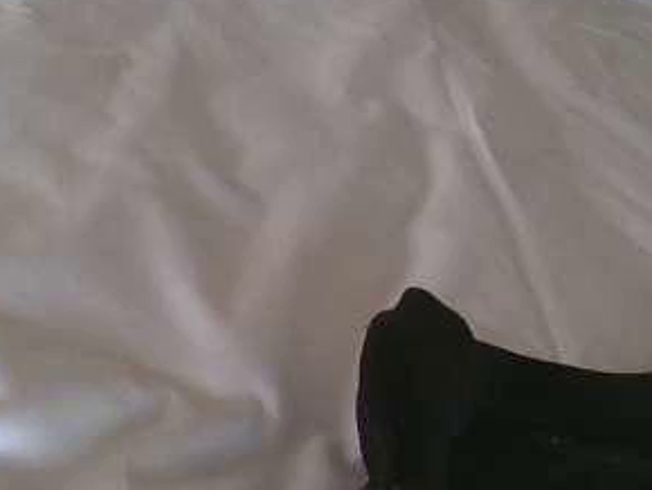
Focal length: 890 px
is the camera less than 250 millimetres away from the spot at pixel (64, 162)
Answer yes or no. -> no
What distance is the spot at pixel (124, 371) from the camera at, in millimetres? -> 280
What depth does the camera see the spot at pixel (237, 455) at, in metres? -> 0.267
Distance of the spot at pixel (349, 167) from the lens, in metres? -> 0.455
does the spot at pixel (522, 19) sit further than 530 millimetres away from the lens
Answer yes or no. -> yes
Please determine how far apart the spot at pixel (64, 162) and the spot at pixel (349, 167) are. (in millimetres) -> 151
